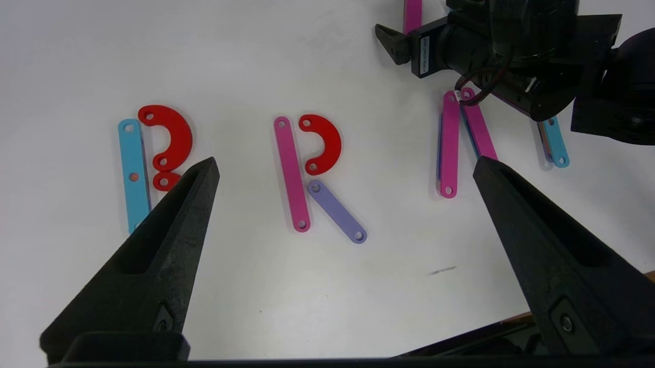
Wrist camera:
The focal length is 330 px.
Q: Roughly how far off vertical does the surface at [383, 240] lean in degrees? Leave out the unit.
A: 90
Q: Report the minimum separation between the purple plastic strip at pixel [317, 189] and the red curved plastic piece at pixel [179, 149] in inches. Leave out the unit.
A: 5.1
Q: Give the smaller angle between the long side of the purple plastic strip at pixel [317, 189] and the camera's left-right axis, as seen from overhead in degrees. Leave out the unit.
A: 47
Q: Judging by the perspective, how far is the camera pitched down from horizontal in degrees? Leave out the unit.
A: 78
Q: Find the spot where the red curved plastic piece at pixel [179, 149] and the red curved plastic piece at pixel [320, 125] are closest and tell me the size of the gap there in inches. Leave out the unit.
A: 4.6
